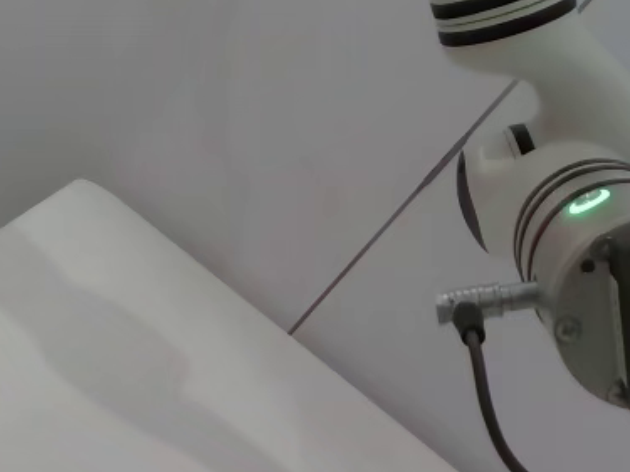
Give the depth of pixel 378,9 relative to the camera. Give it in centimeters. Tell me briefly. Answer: Pixel 378,9 appears at a camera distance of 67.5 cm.
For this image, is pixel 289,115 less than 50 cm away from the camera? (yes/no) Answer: No.
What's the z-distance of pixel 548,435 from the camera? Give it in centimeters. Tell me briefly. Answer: Along the camera's viewing axis, pixel 548,435 is 76.6 cm out.
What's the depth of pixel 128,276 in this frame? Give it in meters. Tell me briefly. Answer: The distance from the camera to pixel 128,276 is 0.617 m.
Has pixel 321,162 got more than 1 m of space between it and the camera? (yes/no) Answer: No.
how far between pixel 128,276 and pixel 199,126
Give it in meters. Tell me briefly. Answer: Pixel 199,126 lies at a distance from pixel 128,276 of about 0.132 m.
